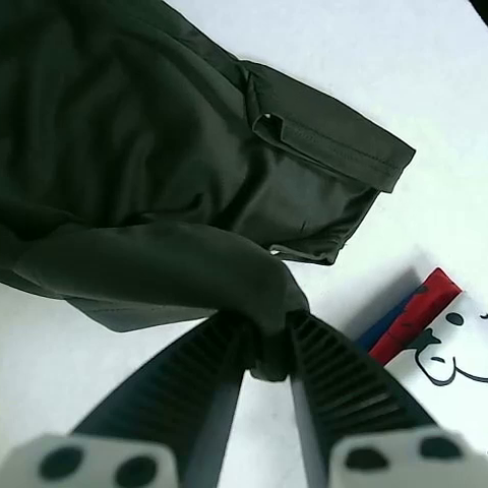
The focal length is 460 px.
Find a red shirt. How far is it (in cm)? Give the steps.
Location: (423, 310)
Edge pixels: (402, 309), (423, 329)
Apparent size = √((423 − 402)² + (329 − 309)²) = 29 px
Actual size ≈ 2.0 cm
Distance = focal length × actual size / apparent size = 460 × 2.0 / 29 = 31.7 cm
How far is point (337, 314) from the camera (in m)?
0.324
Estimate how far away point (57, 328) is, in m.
0.273
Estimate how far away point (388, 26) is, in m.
0.350
